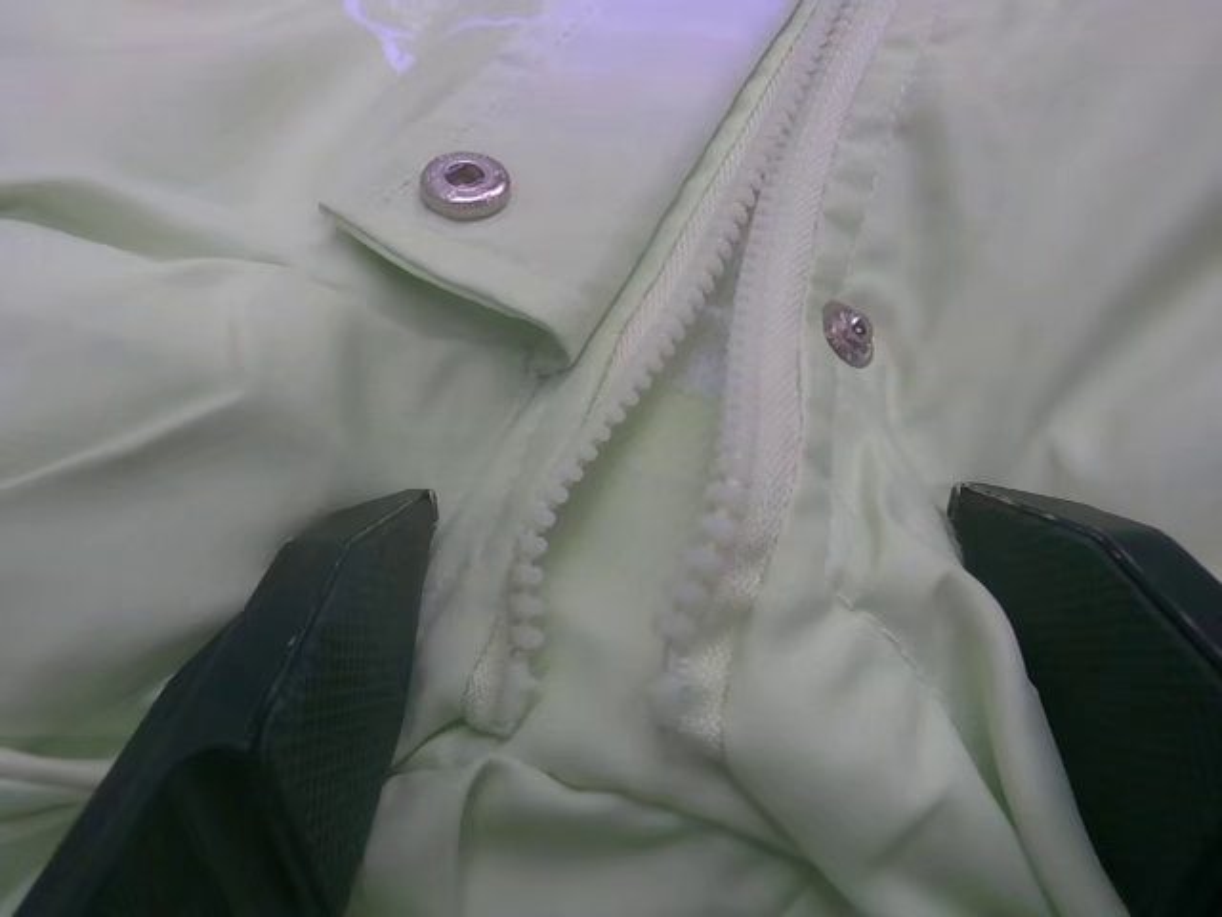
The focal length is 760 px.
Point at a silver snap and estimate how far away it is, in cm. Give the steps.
Position in the image: (464, 184)
Edges: (421, 186), (510, 186)
Size in the image = 510 - 421 = 89 px
Real size ≈ 1.2 cm
Depth = focal length × real size / size in the image = 760 × 1.2 / 89 = 10.2 cm
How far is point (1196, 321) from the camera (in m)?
0.103
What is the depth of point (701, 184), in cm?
10.8
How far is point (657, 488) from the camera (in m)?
0.091
